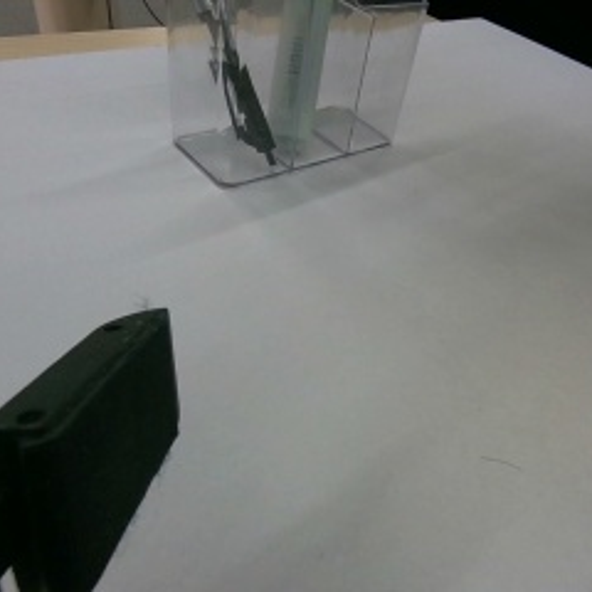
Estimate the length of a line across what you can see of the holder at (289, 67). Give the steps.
True span ≈ 13.2 cm
Edges: (171, 93), (403, 93)
Apparent span = 403 - 171 = 232 px
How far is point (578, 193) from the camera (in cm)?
34.5
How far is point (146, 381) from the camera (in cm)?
7.9
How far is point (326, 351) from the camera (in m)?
0.208
